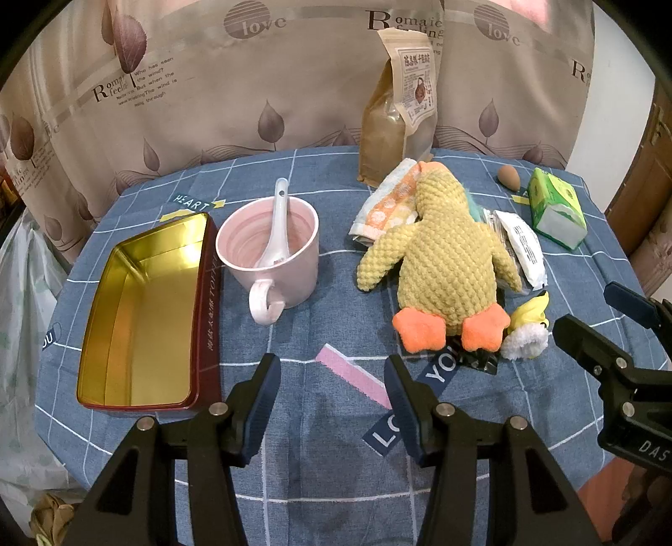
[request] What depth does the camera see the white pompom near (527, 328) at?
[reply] 176 mm
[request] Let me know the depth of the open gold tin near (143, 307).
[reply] 272 mm
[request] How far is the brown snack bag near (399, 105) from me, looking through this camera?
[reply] 246 mm
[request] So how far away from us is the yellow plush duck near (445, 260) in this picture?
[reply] 190 mm
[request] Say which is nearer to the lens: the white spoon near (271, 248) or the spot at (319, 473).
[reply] The spot at (319, 473)
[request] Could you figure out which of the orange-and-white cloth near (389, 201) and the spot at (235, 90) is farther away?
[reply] The spot at (235, 90)
